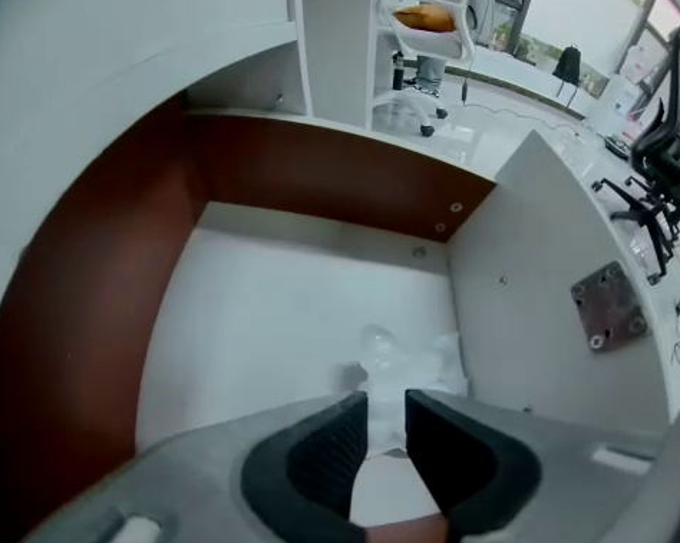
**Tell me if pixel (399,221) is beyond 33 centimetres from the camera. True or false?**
False.

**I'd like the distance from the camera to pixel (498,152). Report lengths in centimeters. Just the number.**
82.0

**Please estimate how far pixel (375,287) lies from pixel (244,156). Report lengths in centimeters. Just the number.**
16.1

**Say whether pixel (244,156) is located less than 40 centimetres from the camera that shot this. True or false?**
True.

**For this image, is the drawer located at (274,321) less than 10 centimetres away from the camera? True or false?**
False.

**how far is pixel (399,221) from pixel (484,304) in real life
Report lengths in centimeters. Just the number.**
11.6

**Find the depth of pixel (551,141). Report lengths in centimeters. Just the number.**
96.0

